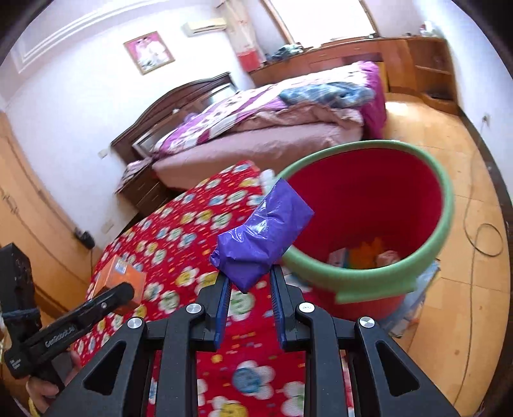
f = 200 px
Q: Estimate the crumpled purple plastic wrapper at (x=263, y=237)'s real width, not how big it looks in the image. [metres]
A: 0.030 m
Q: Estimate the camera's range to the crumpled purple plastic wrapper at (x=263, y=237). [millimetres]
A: 113 mm
